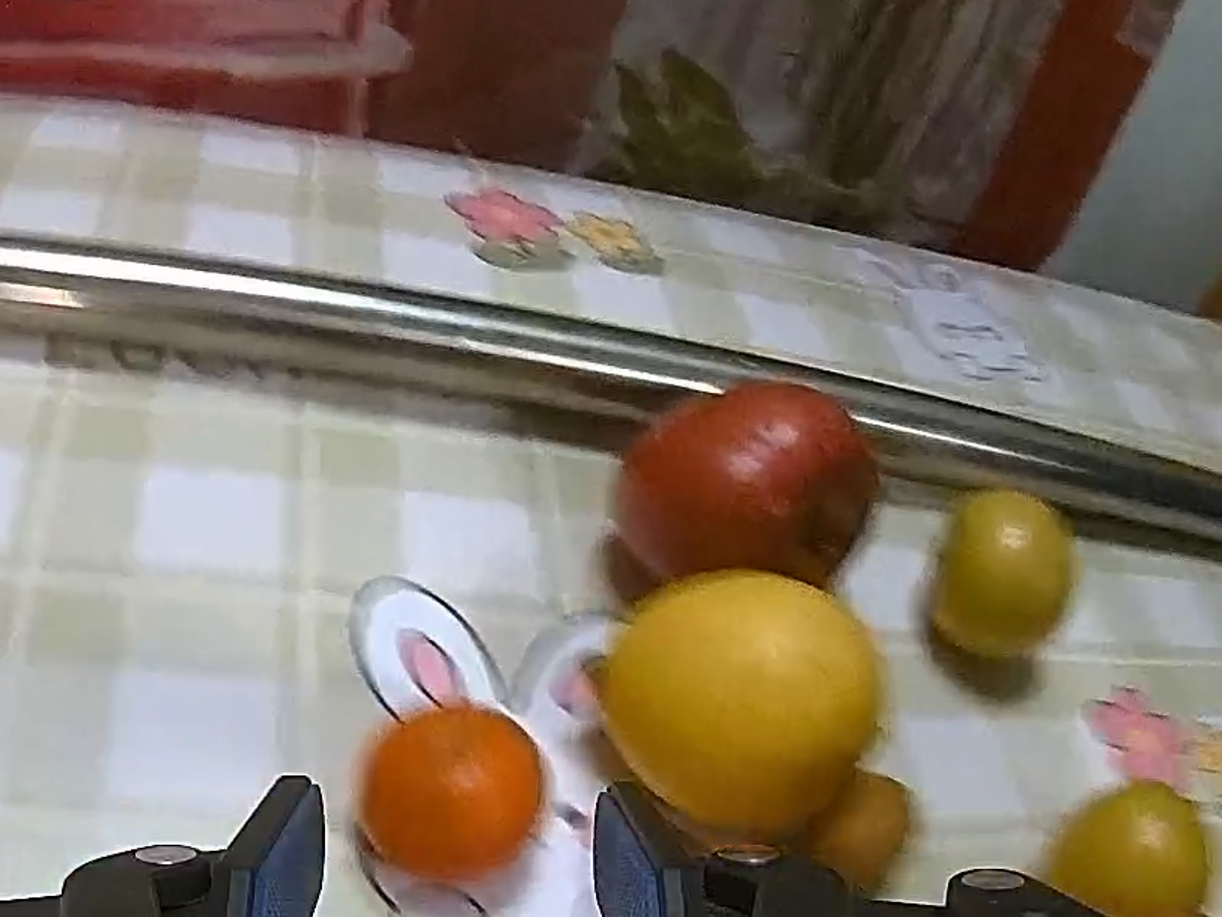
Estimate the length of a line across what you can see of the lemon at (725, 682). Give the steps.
Physical size ≈ 5.5 cm
Endpoints: (634, 618), (853, 773)
Apparent size = sqrt((853 - 634)^2 + (773 - 618)^2) = 268 px
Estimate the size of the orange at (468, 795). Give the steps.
Physical size ≈ 3.3 cm
Endpoints: (360, 795), (544, 795)
Apparent size = 544 - 360 = 184 px
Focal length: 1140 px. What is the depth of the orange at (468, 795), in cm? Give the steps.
Depth = focal length * physical size / apparent size = 1140 * 3.3 / 184 = 20.4 cm
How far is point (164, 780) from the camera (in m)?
0.213
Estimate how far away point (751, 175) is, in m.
0.653
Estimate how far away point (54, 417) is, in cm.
27.0
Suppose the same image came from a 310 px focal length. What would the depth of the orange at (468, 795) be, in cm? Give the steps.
Depth = focal length * physical size / apparent size = 310 * 3.3 / 184 = 5.6 cm
